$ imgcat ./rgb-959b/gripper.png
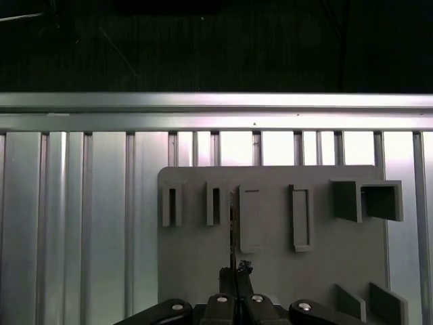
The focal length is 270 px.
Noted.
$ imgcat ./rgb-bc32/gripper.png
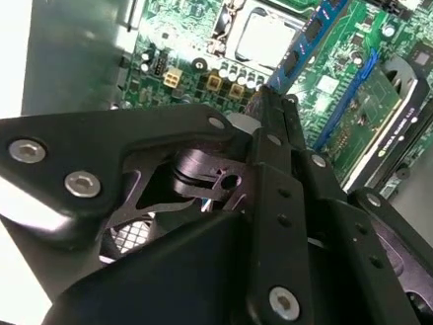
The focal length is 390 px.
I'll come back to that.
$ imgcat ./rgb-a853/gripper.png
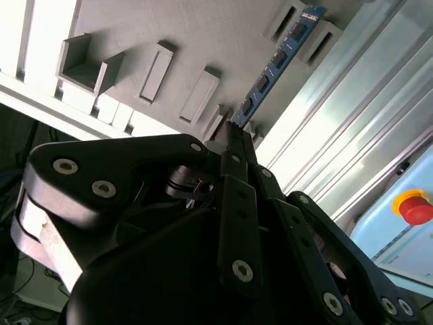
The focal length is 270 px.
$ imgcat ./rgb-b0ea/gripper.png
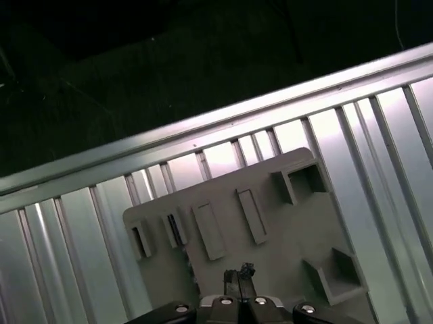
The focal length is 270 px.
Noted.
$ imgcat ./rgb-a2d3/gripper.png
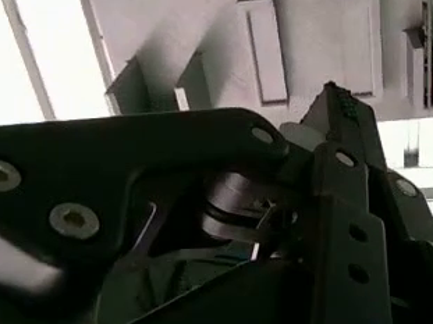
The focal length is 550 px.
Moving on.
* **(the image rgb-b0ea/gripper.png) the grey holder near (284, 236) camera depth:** 274 millimetres.
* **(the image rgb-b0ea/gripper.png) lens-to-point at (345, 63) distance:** 1086 millimetres.
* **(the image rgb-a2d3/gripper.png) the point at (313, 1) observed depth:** 253 millimetres.
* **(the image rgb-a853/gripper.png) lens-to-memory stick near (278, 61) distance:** 161 millimetres.
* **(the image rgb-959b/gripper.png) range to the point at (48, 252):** 240 millimetres.
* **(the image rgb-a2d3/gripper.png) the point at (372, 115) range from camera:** 152 millimetres.
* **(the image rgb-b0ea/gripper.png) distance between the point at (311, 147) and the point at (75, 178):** 255 millimetres.
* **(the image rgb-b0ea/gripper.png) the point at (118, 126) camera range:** 1080 millimetres.
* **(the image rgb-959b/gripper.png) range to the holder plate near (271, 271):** 240 millimetres.
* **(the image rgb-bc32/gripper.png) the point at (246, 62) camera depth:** 279 millimetres.
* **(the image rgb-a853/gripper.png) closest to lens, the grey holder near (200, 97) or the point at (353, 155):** The grey holder near (200, 97).
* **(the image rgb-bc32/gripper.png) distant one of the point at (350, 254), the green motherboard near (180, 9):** The green motherboard near (180, 9).
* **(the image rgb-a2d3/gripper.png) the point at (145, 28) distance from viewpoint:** 277 millimetres.
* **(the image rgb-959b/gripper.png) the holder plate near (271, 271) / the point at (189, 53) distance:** 997 millimetres.
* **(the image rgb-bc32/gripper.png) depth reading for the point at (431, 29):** 252 millimetres.
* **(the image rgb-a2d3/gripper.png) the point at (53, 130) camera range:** 92 millimetres.
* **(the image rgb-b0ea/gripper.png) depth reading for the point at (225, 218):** 273 millimetres.
